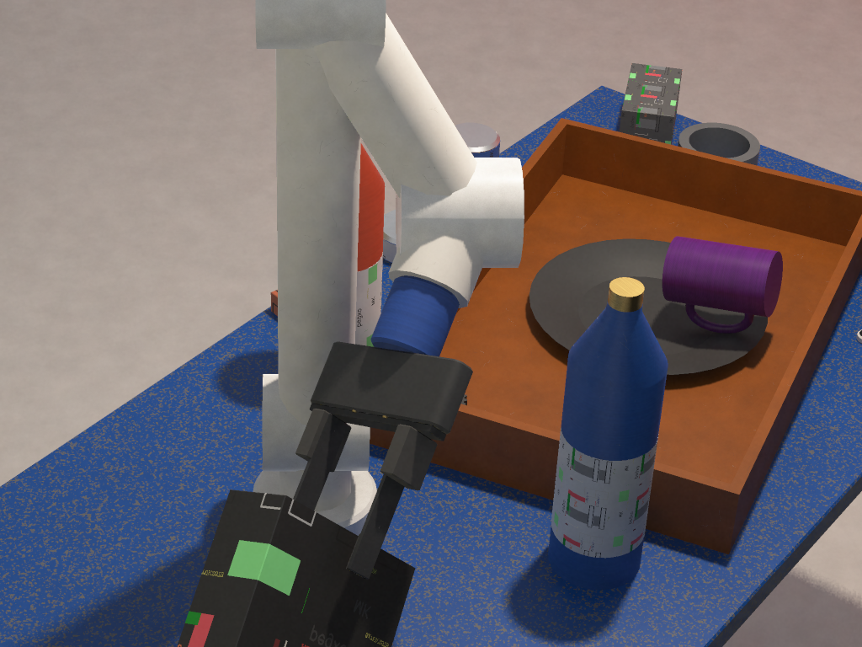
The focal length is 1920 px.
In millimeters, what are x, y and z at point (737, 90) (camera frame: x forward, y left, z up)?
(4353, -696, 528)

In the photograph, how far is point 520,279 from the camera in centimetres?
220.3

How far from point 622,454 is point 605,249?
57.3 cm

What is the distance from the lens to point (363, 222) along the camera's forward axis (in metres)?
1.897

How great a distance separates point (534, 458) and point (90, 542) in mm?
433

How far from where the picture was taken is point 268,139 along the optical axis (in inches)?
160.84

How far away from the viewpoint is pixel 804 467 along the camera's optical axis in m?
1.948

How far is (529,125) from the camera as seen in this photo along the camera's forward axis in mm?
4183

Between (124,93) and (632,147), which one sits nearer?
(632,147)

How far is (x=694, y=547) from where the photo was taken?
72.53 inches

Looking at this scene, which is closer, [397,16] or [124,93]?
[124,93]

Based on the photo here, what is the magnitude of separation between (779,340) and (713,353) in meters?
0.092

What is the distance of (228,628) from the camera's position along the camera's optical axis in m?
1.403

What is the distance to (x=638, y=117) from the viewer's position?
7.868 ft

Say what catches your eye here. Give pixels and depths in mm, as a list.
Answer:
- box (651, 102): 2415 mm

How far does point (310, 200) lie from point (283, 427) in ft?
0.861

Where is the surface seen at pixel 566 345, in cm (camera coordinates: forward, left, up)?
(206.6, -14.6, -2.4)
